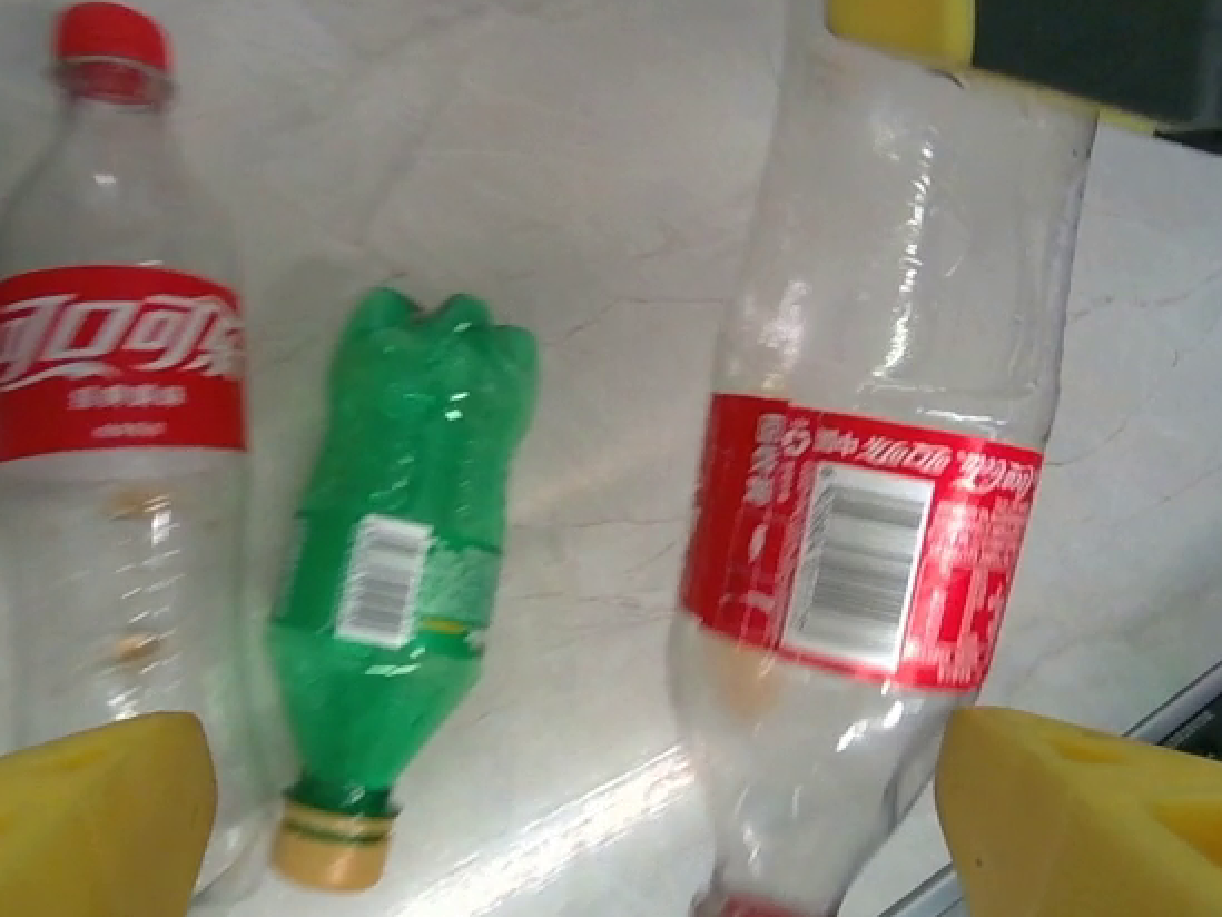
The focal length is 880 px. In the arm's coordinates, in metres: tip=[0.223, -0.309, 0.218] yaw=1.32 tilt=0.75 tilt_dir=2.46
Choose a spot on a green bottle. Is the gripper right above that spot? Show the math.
Green bottle: at (401, 561)
Spot straight below the gripper: (372, 681)
Offset right in the picture ≈ 0.005 m
Offset up in the picture ≈ 0.029 m
Picture right, in the arm's axes = (cos(yaw), sin(yaw)) = (cos(1.32), sin(1.32)) = (0.248, 0.969)
Picture up, in the arm's axes = (-sin(yaw), cos(yaw)) = (-0.969, 0.248)
Move = offset right × picture right + offset up × picture up = 0.005 × (0.248, 0.969) + 0.029 × (-0.969, 0.248) = (-0.027, 0.012) m
Target = tip + move = (0.223, -0.309) + (-0.027, 0.012) = (0.196, -0.297) m
Length of the move = √((-0.027)² + 0.012²) = 0.030 m
Lined up (within 0.02 m)? 0.030 ≥ 0.02, so no
